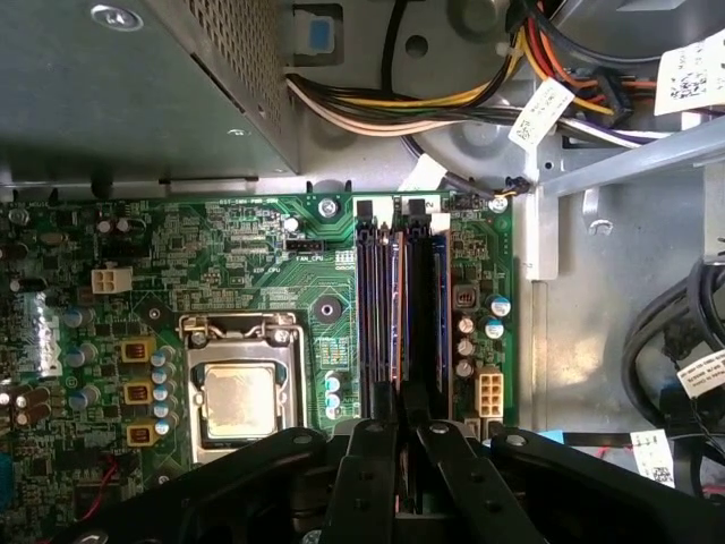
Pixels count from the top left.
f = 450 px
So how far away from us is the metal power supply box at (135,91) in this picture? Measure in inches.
3.5

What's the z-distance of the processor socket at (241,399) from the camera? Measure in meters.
0.191

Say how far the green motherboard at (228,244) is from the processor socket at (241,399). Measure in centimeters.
6.7

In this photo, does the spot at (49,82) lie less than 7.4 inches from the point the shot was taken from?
yes

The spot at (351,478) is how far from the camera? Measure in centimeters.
8.9

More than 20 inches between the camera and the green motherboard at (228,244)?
no

